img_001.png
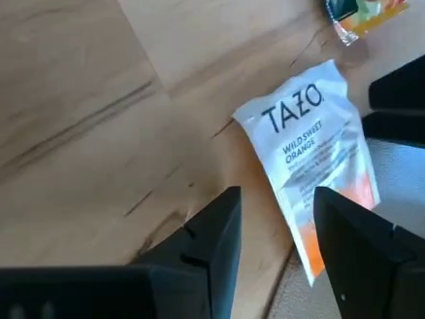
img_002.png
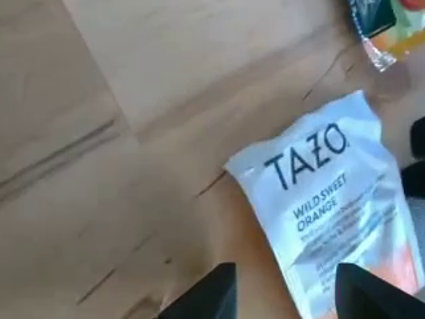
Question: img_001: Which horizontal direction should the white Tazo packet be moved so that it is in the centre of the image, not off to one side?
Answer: left

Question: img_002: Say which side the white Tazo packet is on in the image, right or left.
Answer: right

